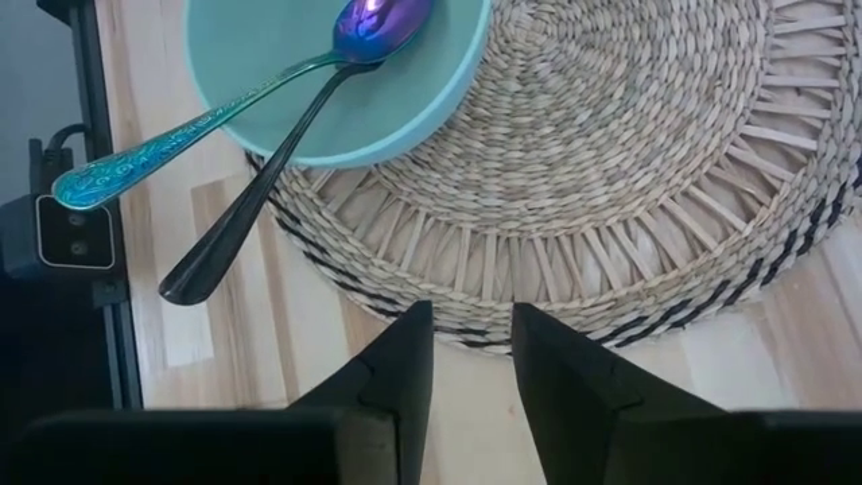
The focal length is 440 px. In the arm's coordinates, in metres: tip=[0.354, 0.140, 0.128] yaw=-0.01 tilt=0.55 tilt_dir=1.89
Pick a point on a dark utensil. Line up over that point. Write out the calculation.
Dark utensil: at (256, 196)
Where the gripper would land: (500, 315)
Gap right in the picture ≈ -0.091 m
Gap up in the picture ≈ 0.046 m
Picture right, in the arm's axes = (cos(yaw), sin(yaw)) = (cos(-0.01), sin(-0.01)) = (1.000, -0.010)
Picture up, in the arm's axes = (-sin(yaw), cos(yaw)) = (0.010, 1.000)
Move = gap right · picture right + gap up · picture up = -0.091 · (1.000, -0.010) + 0.046 · (0.010, 1.000) = (-0.091, 0.047) m
New position = tip + move = (0.354, 0.140) + (-0.091, 0.047) = (0.263, 0.187) m
Length of the move = √((-0.091)² + 0.047²) = 0.102 m
Lined up already (within 0.02 m)? 0.102 ≥ 0.02, so no
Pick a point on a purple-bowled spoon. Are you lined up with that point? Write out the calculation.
Purple-bowled spoon: at (384, 20)
Where the gripper would land: (500, 315)
Gap right in the picture ≈ -0.054 m
Gap up in the picture ≈ 0.149 m
Picture right, in the arm's axes = (cos(yaw), sin(yaw)) = (cos(-0.01), sin(-0.01)) = (1.000, -0.010)
Picture up, in the arm's axes = (-sin(yaw), cos(yaw)) = (0.010, 1.000)
Move = gap right · picture right + gap up · picture up = -0.054 · (1.000, -0.010) + 0.149 · (0.010, 1.000) = (-0.053, 0.150) m
New position = tip + move = (0.354, 0.140) + (-0.053, 0.150) = (0.301, 0.290) m
Length of the move = √((-0.053)² + 0.150²) = 0.159 m
Lined up (within 0.02 m)? 0.159 ≥ 0.02, so no
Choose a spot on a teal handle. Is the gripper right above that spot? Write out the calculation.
Teal handle: at (160, 146)
Where the gripper would land: (500, 315)
Gap right in the picture ≈ -0.140 m
Gap up in the picture ≈ 0.071 m
Picture right, in the arm's axes = (cos(yaw), sin(yaw)) = (cos(-0.01), sin(-0.01)) = (1.000, -0.010)
Picture up, in the arm's axes = (-sin(yaw), cos(yaw)) = (0.010, 1.000)
Move = gap right · picture right + gap up · picture up = -0.140 · (1.000, -0.010) + 0.071 · (0.010, 1.000) = (-0.139, 0.072) m
New position = tip + move = (0.354, 0.140) + (-0.139, 0.072) = (0.215, 0.212) m
Length of the move = √((-0.139)² + 0.072²) = 0.157 m
Lined up (within 0.02 m)? 0.157 ≥ 0.02, so no
